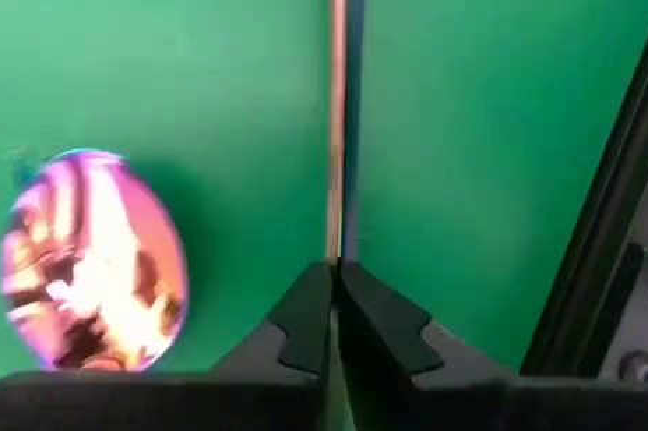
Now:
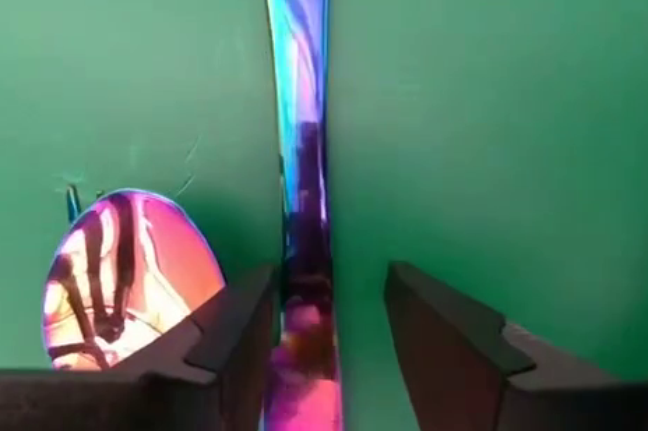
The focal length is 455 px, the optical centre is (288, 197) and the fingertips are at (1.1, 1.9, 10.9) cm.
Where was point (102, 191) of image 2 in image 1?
[50, 158]
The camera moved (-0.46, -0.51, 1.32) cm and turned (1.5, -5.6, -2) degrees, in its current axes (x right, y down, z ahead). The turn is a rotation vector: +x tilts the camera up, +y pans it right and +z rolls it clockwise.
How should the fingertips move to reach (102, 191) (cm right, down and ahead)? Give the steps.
Match in image 1: (50, 158)
Lens distortion: small, but the parallax is too slight for a reliable depth
Depth by eye ≈ 11.5 cm
Right of the camera = (x - centre x) * depth / focal length = (102 - 288) * 11.5 / 455 = -4.7 cm
Down from the camera = (y - centre y) * depth / focal length = (191 - 197) * 11.5 / 455 = -0.2 cm
From the fingertips = (right, down, depth) - fingertips = (-4.7, -0.2, 11.5) - (1.1, 1.9, 10.9) = (-5.8, -2.1, 0.6) cm
Would the fingertips close on that exact spot? no
